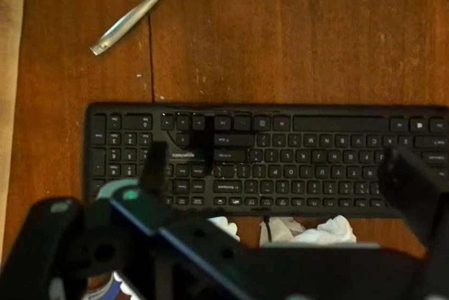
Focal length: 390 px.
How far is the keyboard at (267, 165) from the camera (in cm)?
47.9
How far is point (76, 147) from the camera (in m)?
0.50
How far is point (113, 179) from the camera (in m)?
0.48
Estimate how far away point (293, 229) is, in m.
0.49
